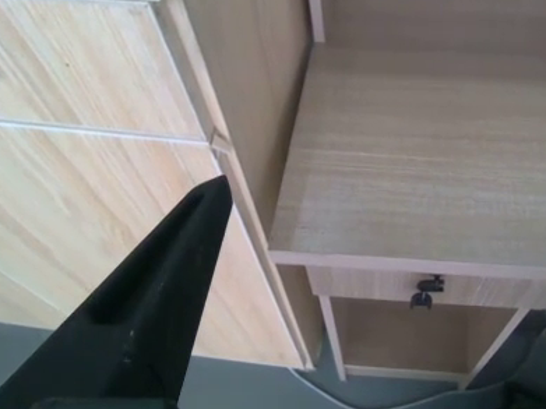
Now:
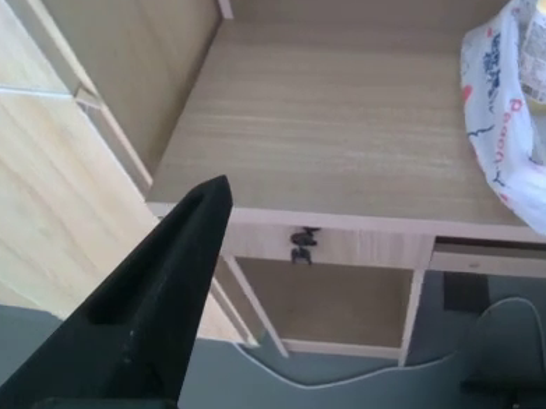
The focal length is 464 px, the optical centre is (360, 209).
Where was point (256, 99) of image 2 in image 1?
[366, 133]
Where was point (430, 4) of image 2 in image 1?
[528, 27]
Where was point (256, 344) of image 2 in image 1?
[312, 367]
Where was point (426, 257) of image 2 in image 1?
[545, 299]
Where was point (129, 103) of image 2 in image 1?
[249, 144]
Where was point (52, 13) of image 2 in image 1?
[204, 58]
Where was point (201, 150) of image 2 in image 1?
[319, 191]
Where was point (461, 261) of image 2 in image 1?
out of view
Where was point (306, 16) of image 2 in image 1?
[401, 39]
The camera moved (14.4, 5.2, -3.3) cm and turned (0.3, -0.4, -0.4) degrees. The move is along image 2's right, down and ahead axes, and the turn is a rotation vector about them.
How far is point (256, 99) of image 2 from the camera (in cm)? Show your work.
In image 1: (366, 133)
Lens distortion: small
Corrected for the turn = (366, 133) rotated by (-0.3, 0.4, 0.4) degrees = (370, 136)
Parallax in x = 370 - 256 = 114 px
Pixels from centre = 370 - 360 = 10 px
Depth = (focal length * move right - pixels from centre * move ahead) / parallax = (464 * 14.4 - 10 * (-3.3)) / 114 = (6681.6 - (-33)) / 114 = 6714.6 / 114 = 58.9 cm
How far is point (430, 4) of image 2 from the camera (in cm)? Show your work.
In image 1: (528, 27)
Lens distortion: small
Corrected for the turn = (528, 27) rotated by (-0.3, 0.4, 0.4) degrees = (533, 31)
Parallax in x = 533 - 430 = 103 px
Pixels from centre = 533 - 360 = 173 px
Depth = (focal length * move right - pixels from centre * move ahead) / parallax = (464 * 14.4 - 173 * (-3.3)) / 103 = (6681.6 - (-570.9)) / 103 = 7252.5 / 103 = 70.4 cm
